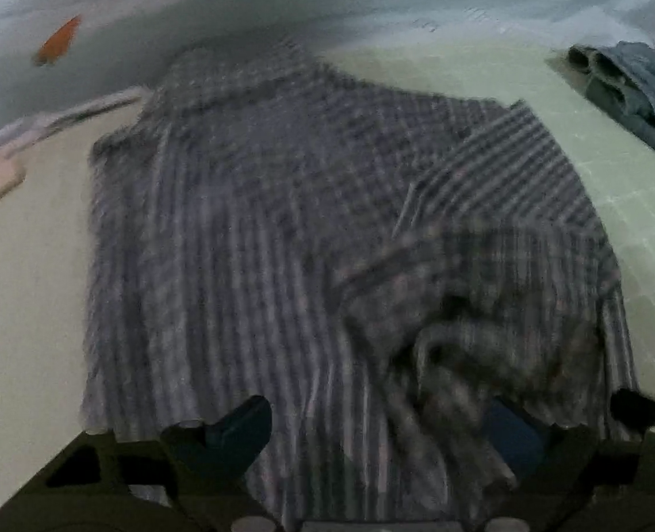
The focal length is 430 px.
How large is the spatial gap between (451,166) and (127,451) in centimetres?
26.6

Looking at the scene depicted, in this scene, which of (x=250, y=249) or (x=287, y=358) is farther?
(x=250, y=249)

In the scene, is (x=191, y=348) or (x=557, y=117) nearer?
(x=191, y=348)

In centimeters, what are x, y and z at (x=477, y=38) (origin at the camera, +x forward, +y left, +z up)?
(48.3, -18.8, 30.8)

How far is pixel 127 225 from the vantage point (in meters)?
0.25

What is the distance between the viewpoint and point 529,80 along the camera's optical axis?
42.4cm

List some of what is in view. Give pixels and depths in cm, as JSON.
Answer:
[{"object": "plaid shirt", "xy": [267, 228], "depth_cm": 22.9}]

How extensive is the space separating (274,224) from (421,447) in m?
0.14

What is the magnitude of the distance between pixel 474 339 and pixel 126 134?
0.31 meters

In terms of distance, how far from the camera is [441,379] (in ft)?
0.59

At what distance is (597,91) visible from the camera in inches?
16.03

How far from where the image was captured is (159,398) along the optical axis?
7.40 inches

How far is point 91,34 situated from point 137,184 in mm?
226

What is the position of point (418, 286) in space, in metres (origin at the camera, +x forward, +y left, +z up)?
(0.198, -0.043, -0.010)

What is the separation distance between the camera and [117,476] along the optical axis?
2.85 inches

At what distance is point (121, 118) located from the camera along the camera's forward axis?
1.298 ft

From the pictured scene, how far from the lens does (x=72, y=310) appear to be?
0.824 ft

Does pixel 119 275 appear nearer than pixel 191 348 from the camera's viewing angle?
No
